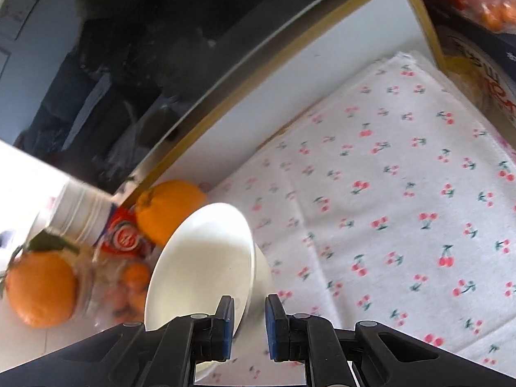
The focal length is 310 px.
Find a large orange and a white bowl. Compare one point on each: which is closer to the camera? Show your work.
Large orange: at (165, 206), depth ≈ 35.7 cm
White bowl: at (210, 259), depth ≈ 19.5 cm
Comparison: 19.5 < 35.7
Answer: white bowl
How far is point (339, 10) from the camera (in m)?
0.271
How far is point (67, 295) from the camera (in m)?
0.316
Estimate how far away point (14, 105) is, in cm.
23.8
